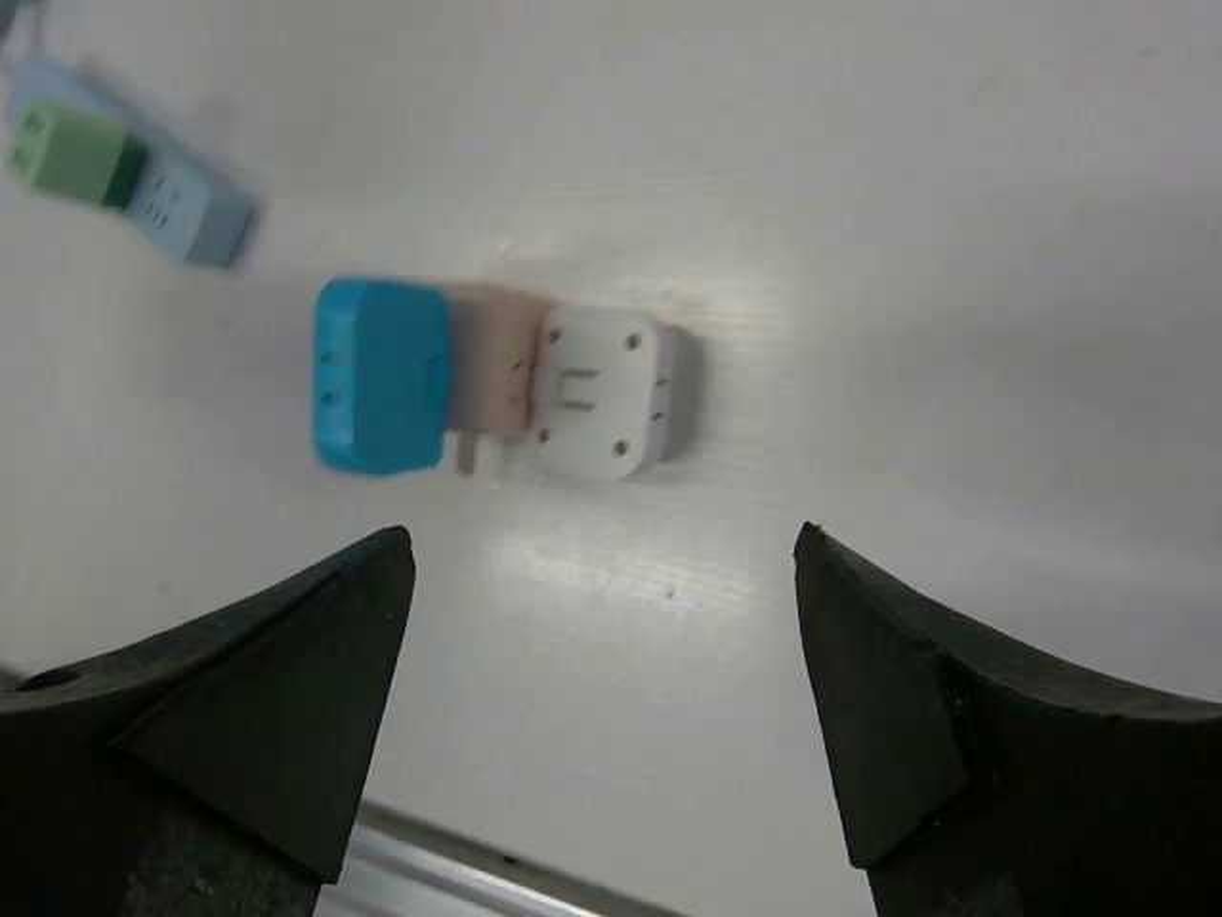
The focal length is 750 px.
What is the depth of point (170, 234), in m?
0.38
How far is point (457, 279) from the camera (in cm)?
34.5
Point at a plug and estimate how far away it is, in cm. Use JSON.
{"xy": [604, 371], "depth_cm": 28.6}
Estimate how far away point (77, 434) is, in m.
0.46
